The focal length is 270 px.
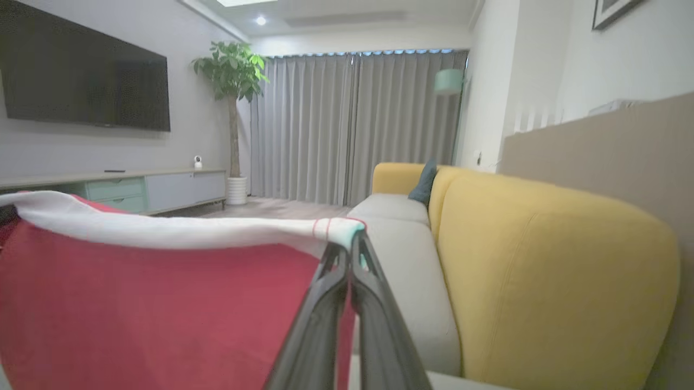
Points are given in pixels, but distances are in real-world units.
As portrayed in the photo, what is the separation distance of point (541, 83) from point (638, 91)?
2.228ft

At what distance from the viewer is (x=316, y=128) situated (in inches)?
153.86

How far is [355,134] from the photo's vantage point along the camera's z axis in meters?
3.806

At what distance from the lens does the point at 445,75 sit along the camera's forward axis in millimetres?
2872

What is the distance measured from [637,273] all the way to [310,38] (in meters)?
4.233

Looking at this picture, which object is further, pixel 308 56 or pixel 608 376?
pixel 308 56

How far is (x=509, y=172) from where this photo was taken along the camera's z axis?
4.637 ft

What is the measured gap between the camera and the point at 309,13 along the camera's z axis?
3.172 meters

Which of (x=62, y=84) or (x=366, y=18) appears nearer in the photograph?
(x=62, y=84)

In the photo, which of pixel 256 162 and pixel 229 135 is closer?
pixel 229 135

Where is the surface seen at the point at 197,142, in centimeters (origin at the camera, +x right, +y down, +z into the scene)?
(-179.0, -88.7, 314.6)

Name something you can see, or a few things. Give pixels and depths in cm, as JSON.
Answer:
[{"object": "yellow backrest", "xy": [542, 270], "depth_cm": 45.6}]

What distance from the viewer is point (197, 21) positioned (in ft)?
9.502

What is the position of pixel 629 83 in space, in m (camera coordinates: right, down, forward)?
(1.072, -0.508, 0.950)

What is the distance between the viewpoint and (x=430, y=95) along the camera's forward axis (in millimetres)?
3489

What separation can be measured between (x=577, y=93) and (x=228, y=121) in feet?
12.011

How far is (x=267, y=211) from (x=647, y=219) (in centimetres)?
325.9

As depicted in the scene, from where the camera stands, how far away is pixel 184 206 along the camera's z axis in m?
2.653
